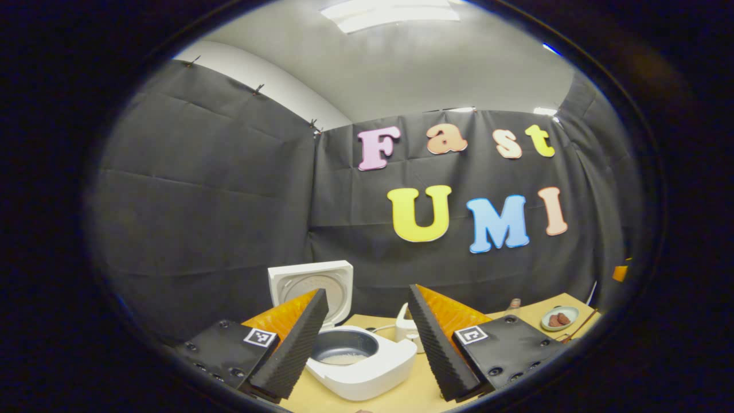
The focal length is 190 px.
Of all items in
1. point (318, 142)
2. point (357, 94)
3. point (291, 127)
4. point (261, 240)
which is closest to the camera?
point (261, 240)

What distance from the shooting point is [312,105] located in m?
2.084

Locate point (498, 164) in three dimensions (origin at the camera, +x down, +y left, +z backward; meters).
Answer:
(-0.284, -0.732, -0.814)

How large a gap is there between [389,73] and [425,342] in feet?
8.844

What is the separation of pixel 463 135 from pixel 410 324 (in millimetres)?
1131

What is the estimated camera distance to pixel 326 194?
3.754 ft

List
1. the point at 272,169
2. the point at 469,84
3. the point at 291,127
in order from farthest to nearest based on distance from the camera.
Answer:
the point at 469,84
the point at 291,127
the point at 272,169

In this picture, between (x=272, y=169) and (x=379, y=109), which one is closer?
(x=272, y=169)

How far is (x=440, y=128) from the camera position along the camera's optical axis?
98.8cm

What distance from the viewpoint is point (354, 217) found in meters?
1.031

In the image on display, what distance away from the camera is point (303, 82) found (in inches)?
75.66

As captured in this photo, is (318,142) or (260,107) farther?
(318,142)

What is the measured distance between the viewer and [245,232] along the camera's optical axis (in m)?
0.713

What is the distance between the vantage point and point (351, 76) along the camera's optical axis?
1859 millimetres

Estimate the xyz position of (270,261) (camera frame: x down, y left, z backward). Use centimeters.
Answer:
(30.6, 49.7, -81.2)

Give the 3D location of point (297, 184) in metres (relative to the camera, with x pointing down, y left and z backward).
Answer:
(-0.176, 0.444, -1.095)

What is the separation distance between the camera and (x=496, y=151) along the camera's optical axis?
82.9 centimetres

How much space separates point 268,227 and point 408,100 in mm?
2672

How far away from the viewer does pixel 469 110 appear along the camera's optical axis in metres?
0.935

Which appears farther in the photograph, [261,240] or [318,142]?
[318,142]

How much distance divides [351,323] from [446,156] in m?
1.164

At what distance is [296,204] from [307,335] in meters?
1.054

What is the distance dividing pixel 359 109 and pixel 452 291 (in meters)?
3.042
